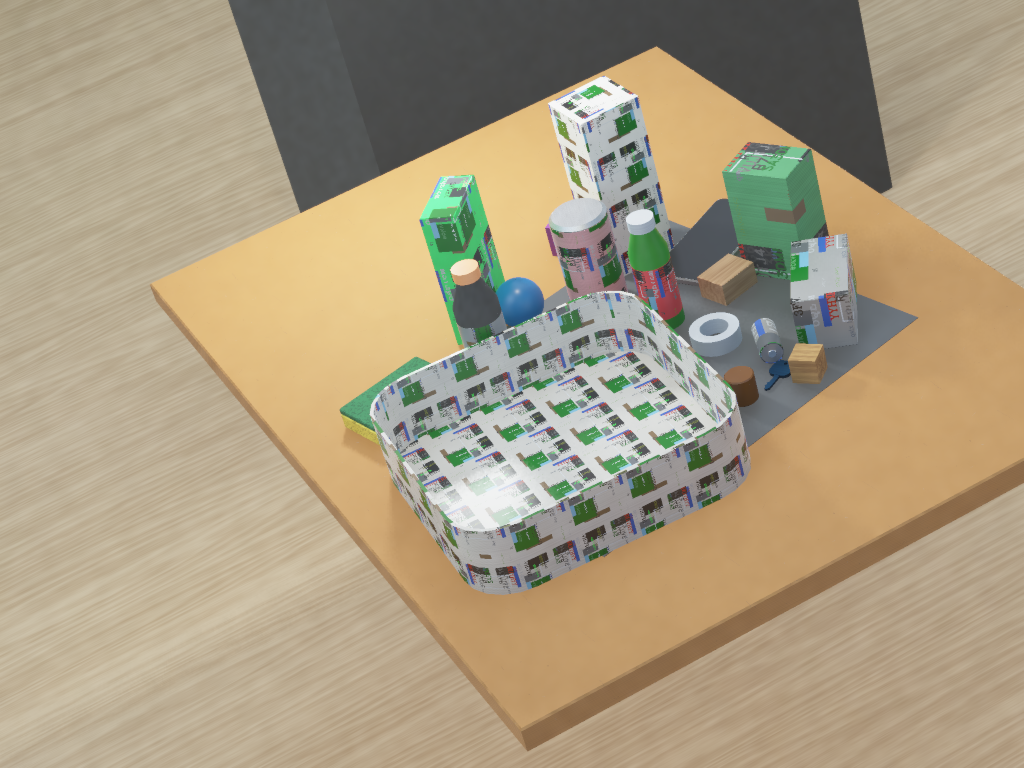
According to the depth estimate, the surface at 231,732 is 11.4 feet from the camera.
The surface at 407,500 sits 8.7 feet from the camera.
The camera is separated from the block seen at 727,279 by 9.2 feet.
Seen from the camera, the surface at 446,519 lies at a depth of 8.1 feet.
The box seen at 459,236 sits 9.1 feet from the camera.
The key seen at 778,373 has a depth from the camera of 8.8 feet.
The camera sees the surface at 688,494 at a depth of 8.2 feet.
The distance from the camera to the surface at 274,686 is 11.6 feet.
